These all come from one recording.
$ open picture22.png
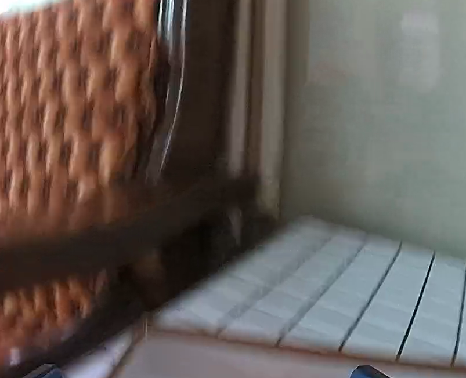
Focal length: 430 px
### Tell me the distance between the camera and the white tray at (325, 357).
About 9.6 inches.

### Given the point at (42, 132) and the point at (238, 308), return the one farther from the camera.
The point at (42, 132).

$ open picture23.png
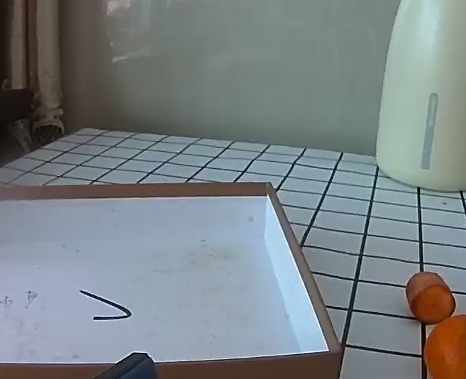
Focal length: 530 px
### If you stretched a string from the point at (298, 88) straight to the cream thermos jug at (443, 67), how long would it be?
About 9.1 inches.

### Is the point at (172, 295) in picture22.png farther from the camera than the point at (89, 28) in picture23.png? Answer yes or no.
No.

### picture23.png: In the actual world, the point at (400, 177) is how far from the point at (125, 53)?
About 17.3 inches.

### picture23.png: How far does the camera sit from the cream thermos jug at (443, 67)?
About 19.5 inches.

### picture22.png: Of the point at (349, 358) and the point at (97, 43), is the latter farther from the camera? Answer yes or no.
Yes.

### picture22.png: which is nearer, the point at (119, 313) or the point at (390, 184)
The point at (119, 313).

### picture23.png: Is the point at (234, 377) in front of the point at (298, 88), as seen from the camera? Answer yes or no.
Yes.

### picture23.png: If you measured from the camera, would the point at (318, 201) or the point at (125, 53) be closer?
The point at (318, 201).

